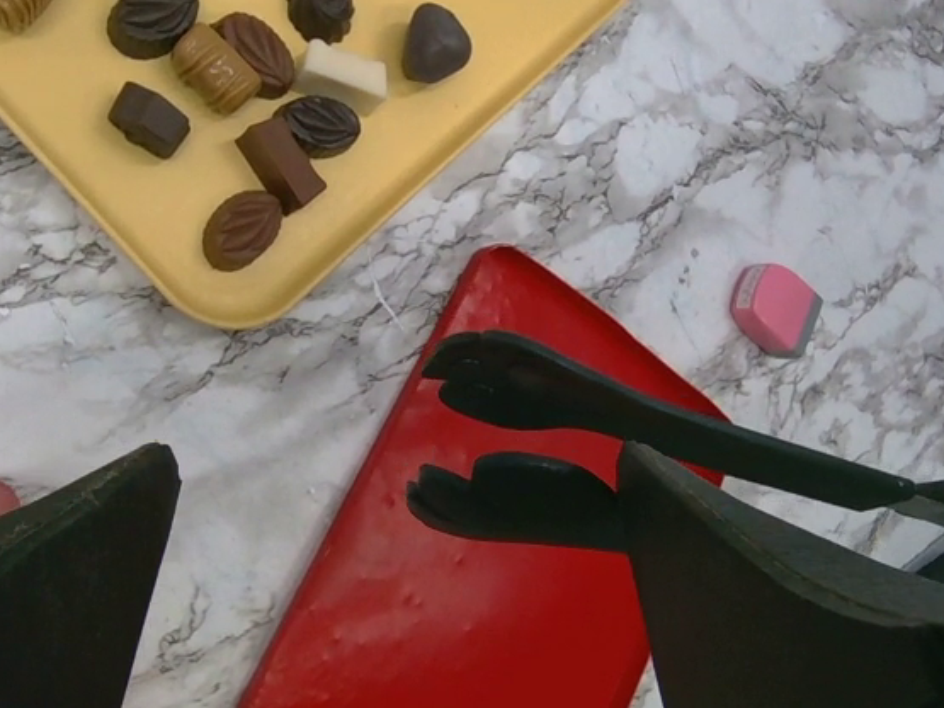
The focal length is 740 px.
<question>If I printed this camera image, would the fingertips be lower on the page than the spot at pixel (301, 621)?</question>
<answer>no</answer>
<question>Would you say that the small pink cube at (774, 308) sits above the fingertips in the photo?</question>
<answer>yes</answer>
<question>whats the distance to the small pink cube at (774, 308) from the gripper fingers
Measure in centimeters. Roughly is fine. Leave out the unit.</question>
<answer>35</answer>
